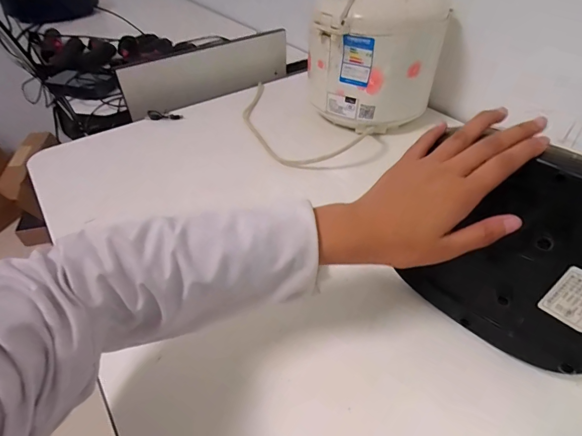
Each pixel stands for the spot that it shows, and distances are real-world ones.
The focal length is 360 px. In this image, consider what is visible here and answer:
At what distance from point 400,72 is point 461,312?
1.286 feet

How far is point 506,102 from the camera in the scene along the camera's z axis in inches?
23.94

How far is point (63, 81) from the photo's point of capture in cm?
75.6

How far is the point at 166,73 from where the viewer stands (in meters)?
0.722

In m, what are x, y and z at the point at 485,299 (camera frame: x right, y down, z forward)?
(0.184, 0.077, 0.338)

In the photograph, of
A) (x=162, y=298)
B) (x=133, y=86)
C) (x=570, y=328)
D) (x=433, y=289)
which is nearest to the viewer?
(x=162, y=298)

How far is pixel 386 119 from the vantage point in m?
0.623

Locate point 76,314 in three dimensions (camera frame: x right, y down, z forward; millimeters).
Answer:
(-127, 57, 212)

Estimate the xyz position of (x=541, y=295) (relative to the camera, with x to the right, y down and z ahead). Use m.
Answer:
(0.207, 0.064, 0.297)

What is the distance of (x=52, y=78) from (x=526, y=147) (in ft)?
2.857

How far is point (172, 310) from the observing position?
25.5 centimetres

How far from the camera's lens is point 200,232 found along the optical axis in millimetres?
254

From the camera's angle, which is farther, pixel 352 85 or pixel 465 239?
pixel 352 85

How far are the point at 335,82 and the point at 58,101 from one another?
613mm

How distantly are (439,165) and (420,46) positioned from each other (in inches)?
14.79

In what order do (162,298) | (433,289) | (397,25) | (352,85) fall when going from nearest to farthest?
1. (162,298)
2. (433,289)
3. (397,25)
4. (352,85)

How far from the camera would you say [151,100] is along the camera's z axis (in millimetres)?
734

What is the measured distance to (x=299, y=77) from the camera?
0.842m

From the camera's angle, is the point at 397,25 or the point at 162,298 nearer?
the point at 162,298

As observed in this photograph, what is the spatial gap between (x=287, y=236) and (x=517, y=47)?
0.616 m

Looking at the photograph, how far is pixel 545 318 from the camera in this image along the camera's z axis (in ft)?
0.990

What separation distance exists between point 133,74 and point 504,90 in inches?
26.42

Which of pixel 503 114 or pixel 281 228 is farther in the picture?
pixel 503 114
